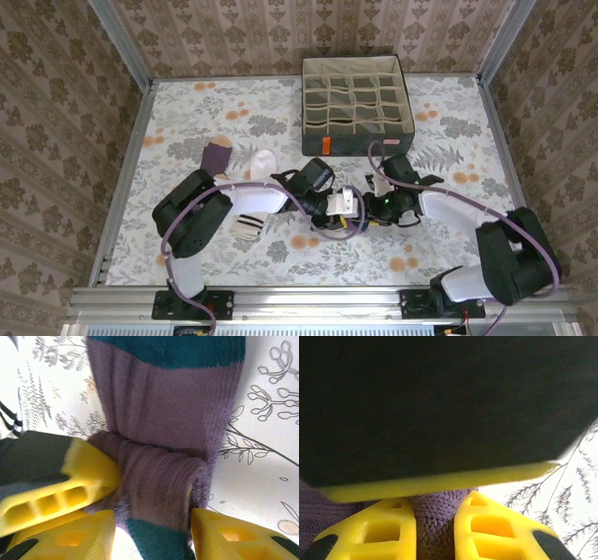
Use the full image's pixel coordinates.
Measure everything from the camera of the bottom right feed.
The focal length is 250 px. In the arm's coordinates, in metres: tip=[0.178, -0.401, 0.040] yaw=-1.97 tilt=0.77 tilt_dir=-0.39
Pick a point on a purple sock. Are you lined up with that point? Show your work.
Purple sock: at (434, 515)
Spot straight below the gripper: (434, 505)
Offset right in the picture: about 0.000 m
Offset up in the picture: about -0.002 m
Picture right, in the arm's axes = (cos(yaw), sin(yaw)) = (cos(-1.97), sin(-1.97)) = (-0.389, -0.921)
Picture up, in the arm's axes = (-sin(yaw), cos(yaw)) = (0.921, -0.389)
Move = offset right * picture right + offset up * picture up = 0.000 * (-0.389, -0.921) + (-0.002) * (0.921, -0.389) = (-0.002, 0.001) m
Target = tip + move = (0.178, -0.401) + (-0.002, 0.001) = (0.176, -0.400) m
Distance to move = sqrt((-0.002)^2 + 0.001^2) = 0.002 m
Lined up (within 0.02 m)? 0.002 < 0.02, so yes
